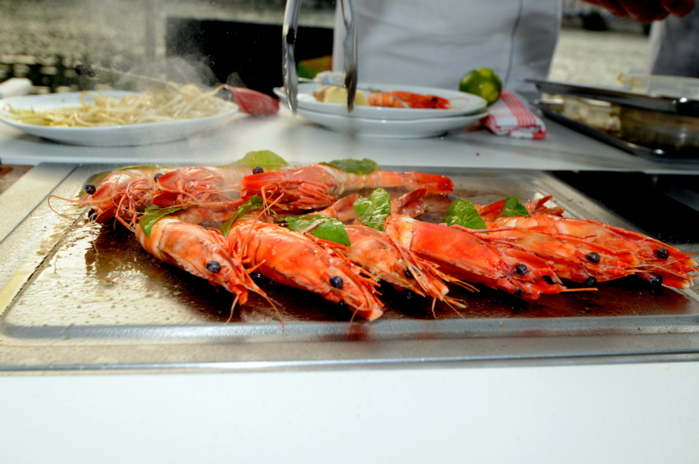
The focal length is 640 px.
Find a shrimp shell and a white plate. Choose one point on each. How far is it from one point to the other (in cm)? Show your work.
Shrimp shell: pixel (330, 185), depth ~ 58.5 cm
White plate: pixel (391, 114), depth ~ 71.8 cm
Difference in the image plane ~ 11.0 cm
Depth difference = 71.8 - 58.5 = 13.3 cm
Straight-line distance = sqrt(difference in the image plane**2 + depth difference**2) = sqrt(11.0**2 + 13.3**2) = 17.3 cm
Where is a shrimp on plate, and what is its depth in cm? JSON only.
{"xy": [293, 258], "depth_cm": 45.1}
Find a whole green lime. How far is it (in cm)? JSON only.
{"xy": [482, 84], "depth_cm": 83.6}
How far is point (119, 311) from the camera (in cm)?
42.4
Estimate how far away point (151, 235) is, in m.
0.479
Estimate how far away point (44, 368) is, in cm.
38.8
